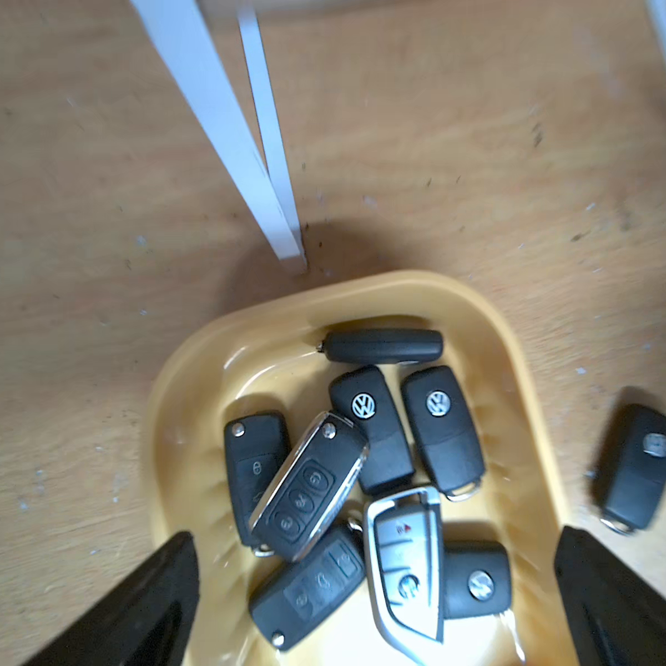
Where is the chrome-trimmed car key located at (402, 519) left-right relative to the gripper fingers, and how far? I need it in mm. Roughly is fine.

Right by 15 mm

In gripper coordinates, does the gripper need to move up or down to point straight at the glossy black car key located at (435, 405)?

Down

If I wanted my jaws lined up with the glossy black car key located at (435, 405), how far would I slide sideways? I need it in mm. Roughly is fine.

Right by 34 mm

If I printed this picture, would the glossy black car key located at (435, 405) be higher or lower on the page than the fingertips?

Higher

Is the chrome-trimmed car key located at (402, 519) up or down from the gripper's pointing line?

Down

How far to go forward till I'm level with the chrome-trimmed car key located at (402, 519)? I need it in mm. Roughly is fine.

Around 68 mm

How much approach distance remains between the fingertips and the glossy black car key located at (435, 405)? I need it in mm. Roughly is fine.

Around 103 mm

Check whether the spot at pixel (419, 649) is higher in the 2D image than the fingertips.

No

